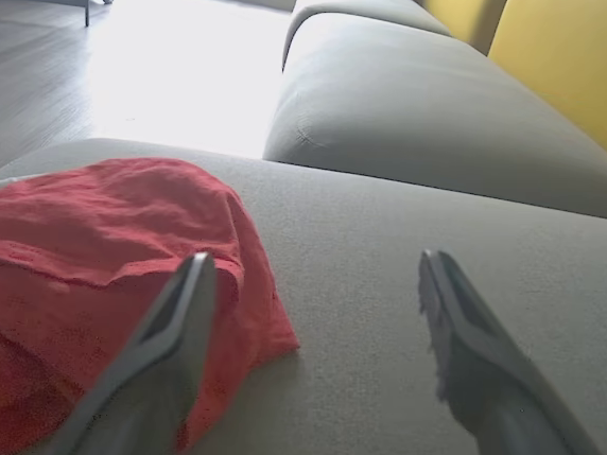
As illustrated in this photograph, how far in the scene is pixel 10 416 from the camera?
0.210 metres

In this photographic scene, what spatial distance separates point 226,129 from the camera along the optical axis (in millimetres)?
1574

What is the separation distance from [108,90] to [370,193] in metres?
1.439

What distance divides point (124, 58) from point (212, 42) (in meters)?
0.589

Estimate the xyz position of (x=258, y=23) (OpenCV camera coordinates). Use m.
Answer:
(-0.264, -1.205, 3.054)

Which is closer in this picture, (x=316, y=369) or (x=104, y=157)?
(x=316, y=369)

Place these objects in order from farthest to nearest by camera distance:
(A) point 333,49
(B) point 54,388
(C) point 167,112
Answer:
1. (C) point 167,112
2. (A) point 333,49
3. (B) point 54,388

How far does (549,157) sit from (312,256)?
527mm

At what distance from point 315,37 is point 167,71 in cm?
90.4

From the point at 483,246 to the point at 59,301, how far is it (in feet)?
1.028

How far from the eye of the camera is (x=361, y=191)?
1.562 feet

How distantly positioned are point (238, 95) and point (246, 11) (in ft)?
5.836

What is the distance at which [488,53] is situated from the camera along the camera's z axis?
1739 millimetres

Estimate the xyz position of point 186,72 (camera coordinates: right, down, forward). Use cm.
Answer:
(-44.8, -59.5, 199.2)

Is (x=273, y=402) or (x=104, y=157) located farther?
(x=104, y=157)

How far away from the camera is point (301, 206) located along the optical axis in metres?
0.427

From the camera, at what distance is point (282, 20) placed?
331.7cm

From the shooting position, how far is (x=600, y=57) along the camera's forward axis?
101.8 centimetres

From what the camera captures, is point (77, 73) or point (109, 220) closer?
point (109, 220)

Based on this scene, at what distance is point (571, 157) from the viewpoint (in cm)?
76.2

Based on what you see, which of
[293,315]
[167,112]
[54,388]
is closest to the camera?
[54,388]

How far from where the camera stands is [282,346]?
0.904 ft

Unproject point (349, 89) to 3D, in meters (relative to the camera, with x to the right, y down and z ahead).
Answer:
(0.075, -0.222, 0.832)
